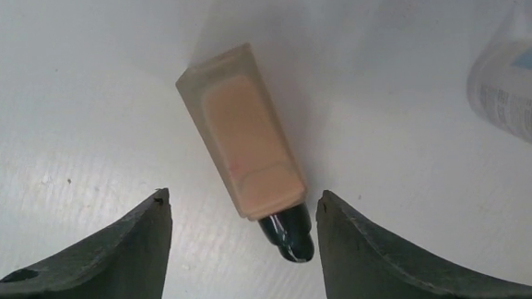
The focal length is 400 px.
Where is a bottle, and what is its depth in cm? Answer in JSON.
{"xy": [221, 89], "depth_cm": 15.2}
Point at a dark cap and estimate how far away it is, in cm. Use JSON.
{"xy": [287, 224], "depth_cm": 17.8}
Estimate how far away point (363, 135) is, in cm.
18.9
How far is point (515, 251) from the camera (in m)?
0.214
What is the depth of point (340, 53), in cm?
17.5
